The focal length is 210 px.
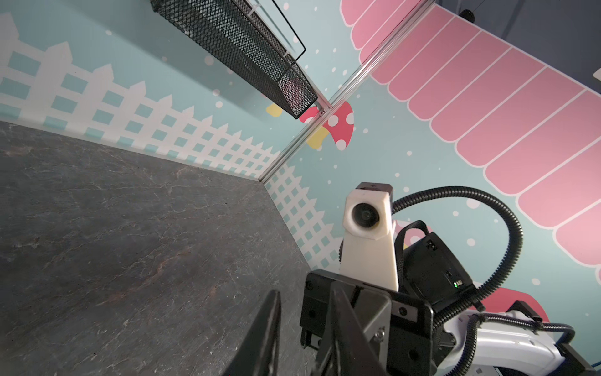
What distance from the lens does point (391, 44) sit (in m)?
0.803

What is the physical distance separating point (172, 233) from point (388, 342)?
468 mm

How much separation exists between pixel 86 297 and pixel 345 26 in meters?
0.848

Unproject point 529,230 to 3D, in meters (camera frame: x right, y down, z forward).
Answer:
(0.600, 0.123, 0.558)

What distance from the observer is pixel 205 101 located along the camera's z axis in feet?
1.942

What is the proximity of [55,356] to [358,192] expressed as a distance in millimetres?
393

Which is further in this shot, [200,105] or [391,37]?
[391,37]

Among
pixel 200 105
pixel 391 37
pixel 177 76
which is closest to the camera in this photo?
pixel 177 76

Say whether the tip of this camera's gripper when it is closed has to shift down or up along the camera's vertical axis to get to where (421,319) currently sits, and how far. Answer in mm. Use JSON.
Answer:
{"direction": "down", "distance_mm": 43}

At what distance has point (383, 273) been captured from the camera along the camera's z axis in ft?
0.553

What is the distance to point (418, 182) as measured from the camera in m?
0.703

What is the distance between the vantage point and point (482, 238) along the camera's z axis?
604mm

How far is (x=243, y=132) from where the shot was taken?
0.752m

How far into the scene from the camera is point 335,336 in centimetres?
7.1

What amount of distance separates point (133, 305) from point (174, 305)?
0.204ft

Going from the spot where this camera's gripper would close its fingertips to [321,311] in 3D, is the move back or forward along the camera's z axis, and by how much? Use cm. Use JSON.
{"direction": "forward", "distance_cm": 8.1}

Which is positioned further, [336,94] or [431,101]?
[336,94]

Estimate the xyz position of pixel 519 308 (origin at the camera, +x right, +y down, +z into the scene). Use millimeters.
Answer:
(340, 188, 332)

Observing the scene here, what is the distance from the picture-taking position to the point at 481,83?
65.4 cm

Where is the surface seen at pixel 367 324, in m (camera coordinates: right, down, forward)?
(0.039, 0.081, 0.128)

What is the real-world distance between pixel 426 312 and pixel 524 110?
747 mm

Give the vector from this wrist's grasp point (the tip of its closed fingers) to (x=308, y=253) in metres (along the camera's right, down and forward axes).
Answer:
(0.019, 0.222, 0.764)

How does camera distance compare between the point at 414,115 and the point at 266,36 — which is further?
the point at 414,115

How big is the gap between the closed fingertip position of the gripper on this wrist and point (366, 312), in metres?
0.066

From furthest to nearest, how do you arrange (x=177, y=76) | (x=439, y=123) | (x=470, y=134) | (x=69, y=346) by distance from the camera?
1. (x=439, y=123)
2. (x=470, y=134)
3. (x=177, y=76)
4. (x=69, y=346)

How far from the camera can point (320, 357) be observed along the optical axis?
105 mm

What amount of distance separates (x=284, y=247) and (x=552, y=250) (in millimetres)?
742
